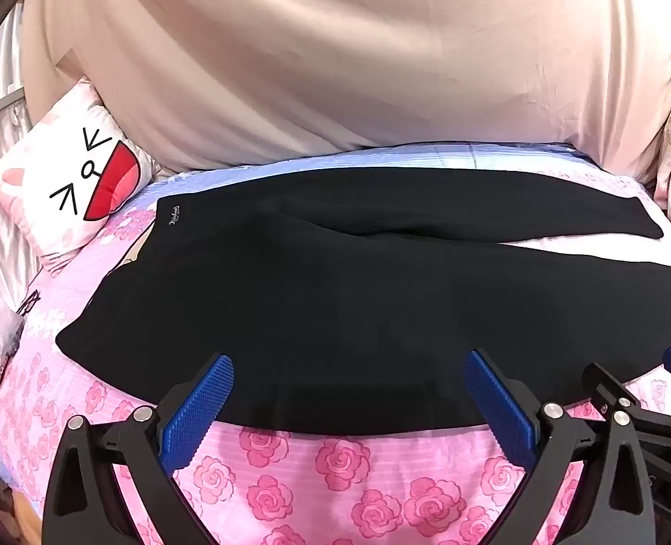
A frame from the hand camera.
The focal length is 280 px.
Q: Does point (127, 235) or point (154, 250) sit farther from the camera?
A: point (127, 235)
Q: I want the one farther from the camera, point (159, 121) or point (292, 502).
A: point (159, 121)
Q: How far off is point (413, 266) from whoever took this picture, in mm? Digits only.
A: 251
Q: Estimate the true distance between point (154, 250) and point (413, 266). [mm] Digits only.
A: 338
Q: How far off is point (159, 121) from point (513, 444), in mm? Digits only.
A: 665
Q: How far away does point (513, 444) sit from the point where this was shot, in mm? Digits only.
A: 63
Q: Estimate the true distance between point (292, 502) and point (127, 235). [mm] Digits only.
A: 501
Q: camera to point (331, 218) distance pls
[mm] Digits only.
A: 291
